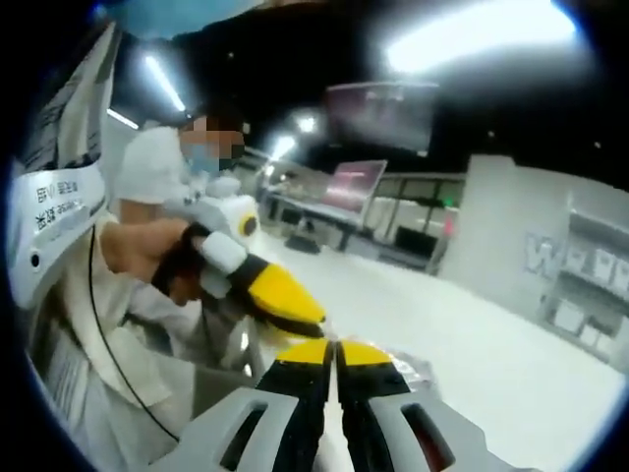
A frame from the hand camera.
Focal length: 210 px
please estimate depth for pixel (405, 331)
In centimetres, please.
26.4 centimetres.

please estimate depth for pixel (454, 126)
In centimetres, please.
250.3 centimetres.

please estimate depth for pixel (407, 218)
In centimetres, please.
436.2 centimetres.

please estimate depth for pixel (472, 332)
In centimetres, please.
32.2 centimetres.

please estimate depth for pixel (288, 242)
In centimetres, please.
56.4 centimetres.

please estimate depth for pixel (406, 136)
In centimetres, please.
64.9 centimetres.

